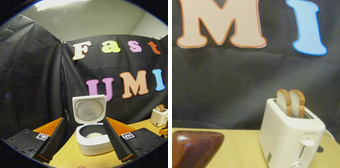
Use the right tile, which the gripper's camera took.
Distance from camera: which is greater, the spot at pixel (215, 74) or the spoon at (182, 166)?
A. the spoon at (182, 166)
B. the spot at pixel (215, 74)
B
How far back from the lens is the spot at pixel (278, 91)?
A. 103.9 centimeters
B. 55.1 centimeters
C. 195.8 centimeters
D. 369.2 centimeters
B
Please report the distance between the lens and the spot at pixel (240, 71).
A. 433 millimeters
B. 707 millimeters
B
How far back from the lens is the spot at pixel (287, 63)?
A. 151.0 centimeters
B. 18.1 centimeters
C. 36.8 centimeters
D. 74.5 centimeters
D
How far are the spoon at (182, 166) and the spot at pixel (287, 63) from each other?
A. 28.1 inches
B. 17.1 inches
A
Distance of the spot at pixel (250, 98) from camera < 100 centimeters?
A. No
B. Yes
B
